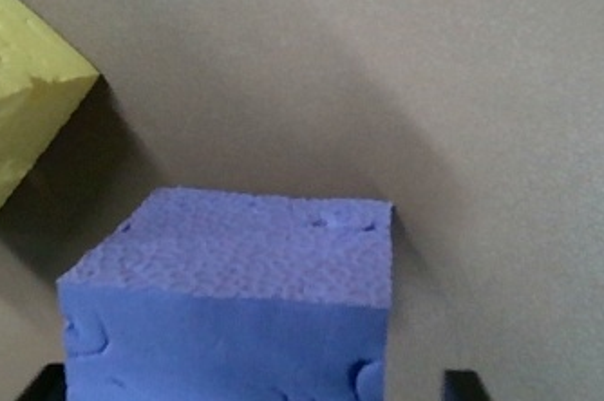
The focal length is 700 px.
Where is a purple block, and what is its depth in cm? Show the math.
Pixel: (230, 313)
Edges: (67, 382), (382, 382)
Size in the image = 382 − 67 = 315 px
True size ≈ 5.7 cm
Distance from the camera = focal length × true size / size in the image = 700 × 5.7 / 315 = 12.7 cm
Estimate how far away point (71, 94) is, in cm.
17.0
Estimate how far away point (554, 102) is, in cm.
16.6
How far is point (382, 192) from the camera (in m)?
0.18
